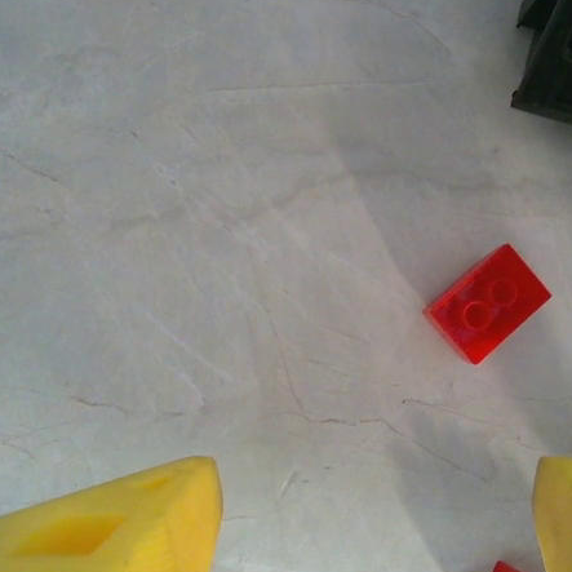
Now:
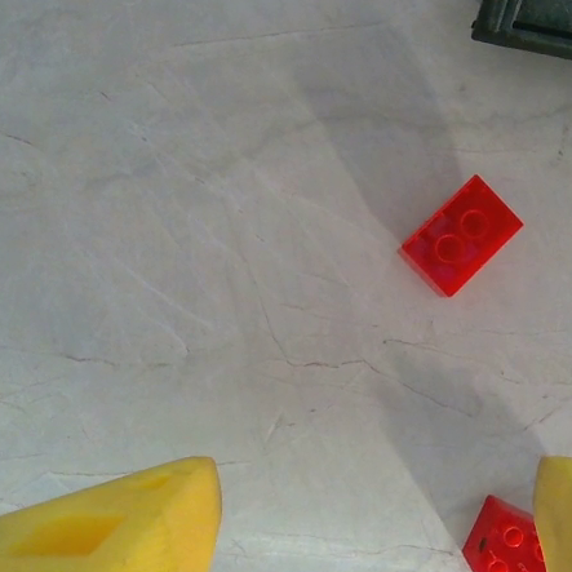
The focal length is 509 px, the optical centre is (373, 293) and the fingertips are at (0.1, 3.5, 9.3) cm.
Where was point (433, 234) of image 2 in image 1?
[461, 299]
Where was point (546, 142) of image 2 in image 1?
out of view
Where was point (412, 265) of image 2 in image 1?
[436, 327]
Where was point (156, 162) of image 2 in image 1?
[184, 206]
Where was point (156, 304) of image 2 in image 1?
[175, 351]
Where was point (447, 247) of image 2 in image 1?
[474, 313]
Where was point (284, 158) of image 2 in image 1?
[313, 210]
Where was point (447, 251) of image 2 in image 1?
[475, 318]
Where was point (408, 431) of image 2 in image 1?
[422, 493]
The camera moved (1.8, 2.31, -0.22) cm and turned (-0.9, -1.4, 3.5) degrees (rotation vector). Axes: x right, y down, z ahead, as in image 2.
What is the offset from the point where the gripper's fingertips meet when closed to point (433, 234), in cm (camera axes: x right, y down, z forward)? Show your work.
In image 1: (461, 299)
Lens distortion: small
Without the rotation = (461, 299) rotated by (0.9, 1.4, -3.5) degrees = (474, 285)
Shift in y = 285 - 234 = 51 px
Pixels from centre = 285 - 293 = -8 px
Depth = (focal length * move down - pixels from centre * move ahead) / shift = (509 * 2.31 - (-8) * (-0.22)) / 51 = (1175.79 - 1.76) / 51 = 1174.03 / 51 = 23.0 cm
Right of the camera = (x - centre x) * depth / focal length = (433 - 373) * 23.0 / 509 = 2.7 cm
Down from the camera = (y - centre y) * depth / focal length = (234 - 293) * 23.0 / 509 = -2.7 cm
Offset = (right, down, depth) - fingertips = (2.7, -2.7, 23.0) - (0.1, 3.5, 9.3) = (2.6, -6.2, 13.7) cm
Is that point where the fingertips would close? no
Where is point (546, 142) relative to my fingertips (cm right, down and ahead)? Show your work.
In image 1: out of view, so can't triangulate
Estimated depth ~ 25.4 cm
Right of the camera = (x - centre x) * depth / focal length = (546 - 373) * 25.4 / 509 = 8.6 cm
Down from the camera = (y - centre y) * depth / focal length = (142 - 293) * 25.4 / 509 = -7.5 cm
Offset = (right, down, depth) - fingertips = (8.6, -7.5, 25.4) - (0.1, 3.5, 9.3) = (8.5, -11.0, 16.1) cm
Is that point where the fingertips would close? no
